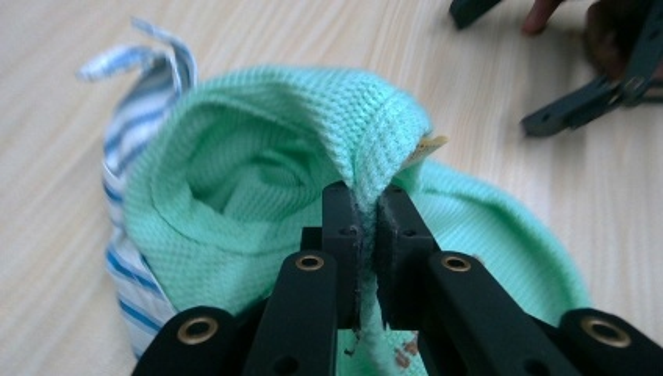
* **the spot at [543, 190] distance from the blue-and-white striped cloth at [129, 141]:** 0.21 m.
* **the blue-and-white striped cloth at [129, 141] depth value:** 0.15 m.
* **range offset the spot at [508, 271] behind the spot at [265, 80]:** 0.05 m.
* **farther target (the spot at [311, 176], the spot at [543, 190]):** The spot at [543, 190].
